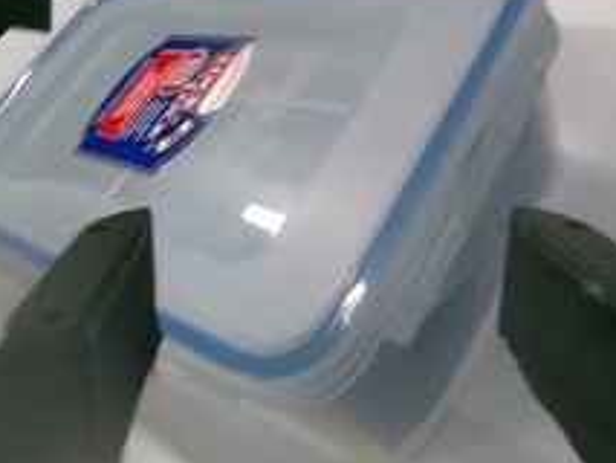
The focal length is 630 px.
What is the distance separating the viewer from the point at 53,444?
0.234 feet

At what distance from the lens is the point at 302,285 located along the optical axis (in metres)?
0.124

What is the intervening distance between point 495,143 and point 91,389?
9.9cm

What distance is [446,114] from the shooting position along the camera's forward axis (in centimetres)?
13.1

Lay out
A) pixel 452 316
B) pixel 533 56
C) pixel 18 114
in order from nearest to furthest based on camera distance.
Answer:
pixel 533 56, pixel 452 316, pixel 18 114

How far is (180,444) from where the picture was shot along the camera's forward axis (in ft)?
0.660

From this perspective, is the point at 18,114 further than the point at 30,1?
No

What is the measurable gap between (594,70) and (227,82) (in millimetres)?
120

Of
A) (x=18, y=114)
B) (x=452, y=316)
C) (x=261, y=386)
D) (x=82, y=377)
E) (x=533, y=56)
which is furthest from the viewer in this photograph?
(x=18, y=114)

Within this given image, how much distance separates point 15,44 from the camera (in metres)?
0.472

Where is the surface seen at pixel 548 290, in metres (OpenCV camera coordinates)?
(0.032, 0.008, 0.087)

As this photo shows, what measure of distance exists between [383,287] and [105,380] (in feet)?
0.191

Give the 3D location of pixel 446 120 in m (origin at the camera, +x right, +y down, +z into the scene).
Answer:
(0.028, -0.023, 0.131)

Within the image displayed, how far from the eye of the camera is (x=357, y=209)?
12.8 centimetres

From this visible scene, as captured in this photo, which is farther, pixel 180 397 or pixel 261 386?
pixel 180 397

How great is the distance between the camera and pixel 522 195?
0.579 ft

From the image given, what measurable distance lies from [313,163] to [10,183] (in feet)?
0.368

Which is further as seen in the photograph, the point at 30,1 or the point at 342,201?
the point at 30,1

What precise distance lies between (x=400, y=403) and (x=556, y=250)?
0.259 feet

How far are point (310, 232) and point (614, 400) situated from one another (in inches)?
2.66

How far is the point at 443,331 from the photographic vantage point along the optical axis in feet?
0.527

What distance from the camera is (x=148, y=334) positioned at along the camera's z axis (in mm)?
93

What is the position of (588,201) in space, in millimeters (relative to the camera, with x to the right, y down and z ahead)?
(79, -9, 182)
